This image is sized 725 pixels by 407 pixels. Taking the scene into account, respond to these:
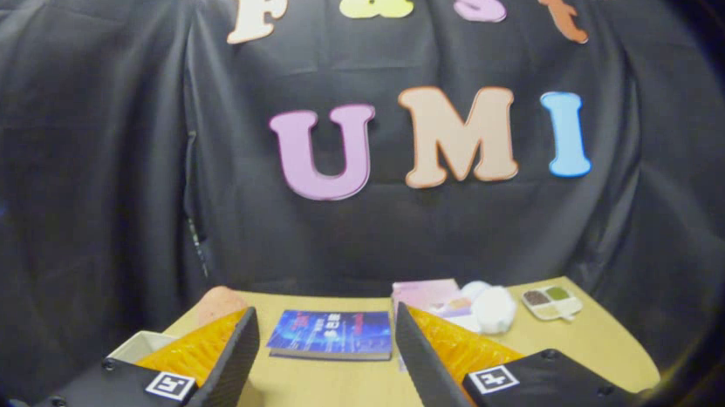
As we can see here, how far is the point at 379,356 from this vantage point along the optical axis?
49.2cm

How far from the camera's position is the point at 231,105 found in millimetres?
821

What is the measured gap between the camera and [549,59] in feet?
2.376

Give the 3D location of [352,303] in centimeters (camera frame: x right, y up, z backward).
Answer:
(-2.1, -31.5, -74.2)

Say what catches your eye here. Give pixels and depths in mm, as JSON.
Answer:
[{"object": "pink book", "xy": [427, 294], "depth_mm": 611}, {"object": "blue book", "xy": [332, 334], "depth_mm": 545}, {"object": "small compartment tray", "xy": [551, 301], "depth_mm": 592}]

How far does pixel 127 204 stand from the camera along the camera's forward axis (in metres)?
0.604

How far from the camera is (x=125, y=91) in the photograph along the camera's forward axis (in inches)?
21.11

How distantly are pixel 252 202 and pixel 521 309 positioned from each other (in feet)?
2.866

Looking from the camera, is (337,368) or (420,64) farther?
(420,64)

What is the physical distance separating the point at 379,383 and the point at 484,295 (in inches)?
12.01

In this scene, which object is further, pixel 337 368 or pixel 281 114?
pixel 281 114

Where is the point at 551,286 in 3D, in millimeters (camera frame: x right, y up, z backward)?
(562, -272, -672)

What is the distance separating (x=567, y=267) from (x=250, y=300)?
3.386 feet

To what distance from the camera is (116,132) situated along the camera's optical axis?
21.02 inches

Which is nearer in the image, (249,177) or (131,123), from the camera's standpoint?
(131,123)

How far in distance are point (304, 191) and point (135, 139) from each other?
0.559m

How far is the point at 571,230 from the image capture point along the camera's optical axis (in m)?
0.766

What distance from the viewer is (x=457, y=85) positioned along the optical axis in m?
0.777
